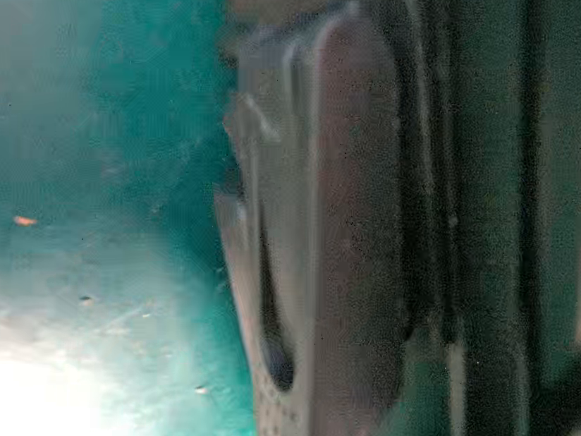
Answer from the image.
Query: Give the depth of the surface at [235, 376] relative to the camera. Measure in centimeters.
Result: 14.9
Query: The surface at [94, 413] — depth? Measure in centimeters.
Result: 12.9
Query: Guess how far the surface at [204, 65] is from the lens. Measure in centimeters.
Result: 11.5
